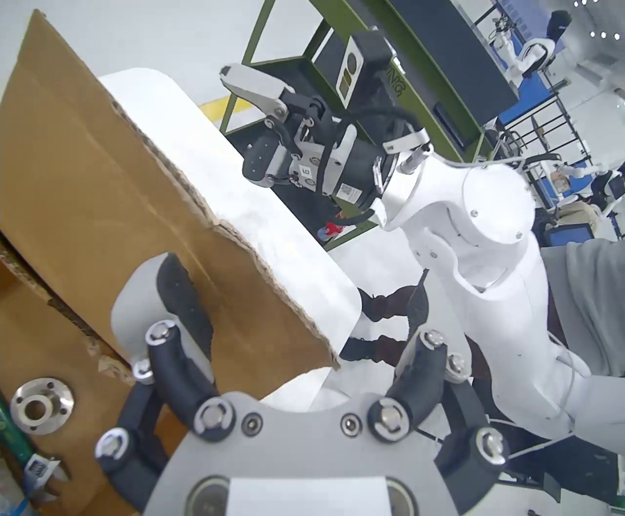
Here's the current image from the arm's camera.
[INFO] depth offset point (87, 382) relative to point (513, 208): 47 millimeters
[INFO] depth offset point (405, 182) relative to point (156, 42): -888 millimeters
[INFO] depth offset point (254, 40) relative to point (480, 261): 406 millimeters
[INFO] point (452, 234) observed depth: 217 millimeters
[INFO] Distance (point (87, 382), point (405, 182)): 388 millimeters
